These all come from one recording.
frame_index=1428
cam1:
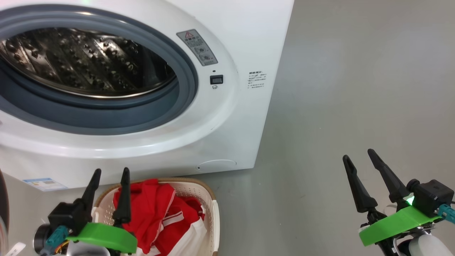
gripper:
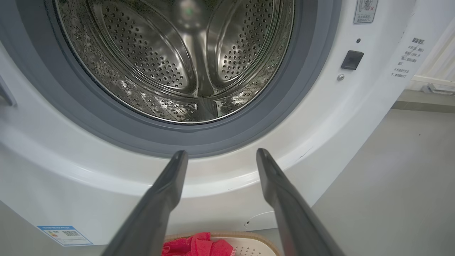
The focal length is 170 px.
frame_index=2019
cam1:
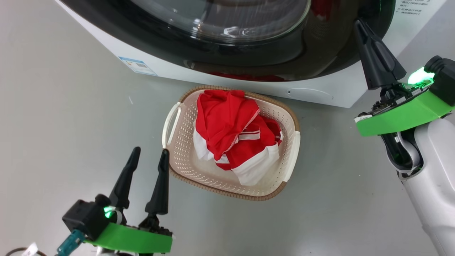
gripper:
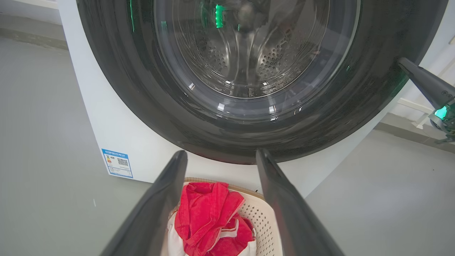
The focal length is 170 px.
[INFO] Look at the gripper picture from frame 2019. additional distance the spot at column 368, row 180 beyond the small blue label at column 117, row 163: 14.5 inches
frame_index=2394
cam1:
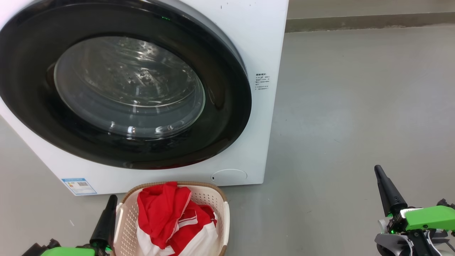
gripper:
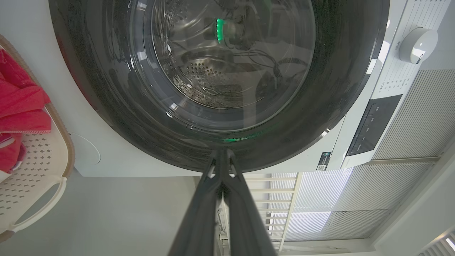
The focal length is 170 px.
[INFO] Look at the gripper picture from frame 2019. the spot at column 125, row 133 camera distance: 15.3 inches
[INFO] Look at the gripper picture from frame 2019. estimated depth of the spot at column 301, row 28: 11.0 inches
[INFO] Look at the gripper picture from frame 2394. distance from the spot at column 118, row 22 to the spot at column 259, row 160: 14.1 inches
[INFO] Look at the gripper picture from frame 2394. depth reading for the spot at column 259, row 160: 15.0 inches
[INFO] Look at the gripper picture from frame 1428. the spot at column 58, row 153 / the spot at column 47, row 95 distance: 3.6 inches
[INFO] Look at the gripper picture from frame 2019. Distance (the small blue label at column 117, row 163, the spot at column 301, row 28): 20.5 inches
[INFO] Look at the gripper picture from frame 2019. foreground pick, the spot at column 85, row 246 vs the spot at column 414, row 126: The spot at column 85, row 246
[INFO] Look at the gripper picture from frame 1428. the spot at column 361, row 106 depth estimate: 9.0 inches
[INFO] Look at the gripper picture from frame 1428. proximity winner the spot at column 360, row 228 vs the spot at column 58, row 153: The spot at column 58, row 153
